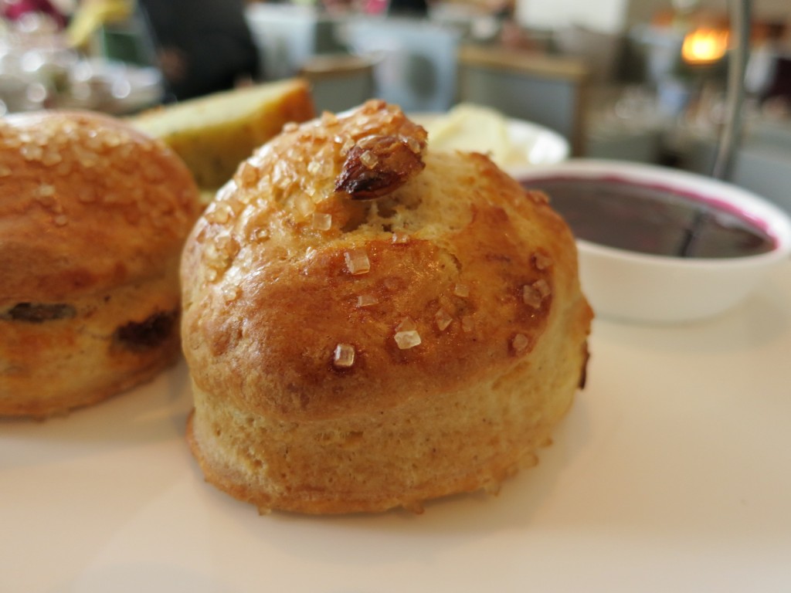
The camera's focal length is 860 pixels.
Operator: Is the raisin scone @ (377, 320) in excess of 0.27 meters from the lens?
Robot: No
